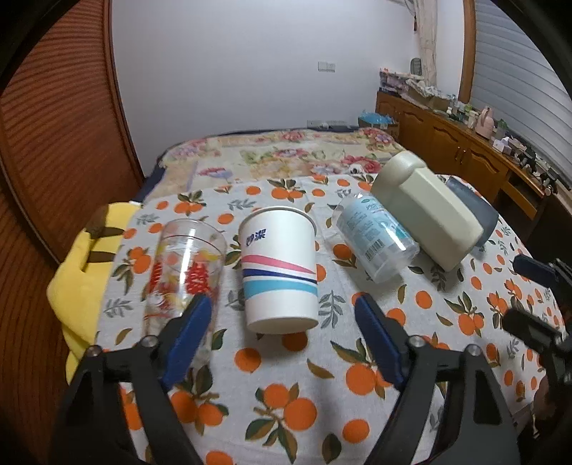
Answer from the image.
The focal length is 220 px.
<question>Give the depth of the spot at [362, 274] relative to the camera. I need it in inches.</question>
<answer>8.3</answer>
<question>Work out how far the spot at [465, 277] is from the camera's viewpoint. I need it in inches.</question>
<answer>7.9</answer>
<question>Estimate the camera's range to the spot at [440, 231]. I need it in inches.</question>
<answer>7.2</answer>
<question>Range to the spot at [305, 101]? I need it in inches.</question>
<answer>70.1</answer>
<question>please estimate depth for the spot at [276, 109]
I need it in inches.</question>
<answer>70.3</answer>
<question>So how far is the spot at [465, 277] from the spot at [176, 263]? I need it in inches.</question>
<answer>12.2</answer>
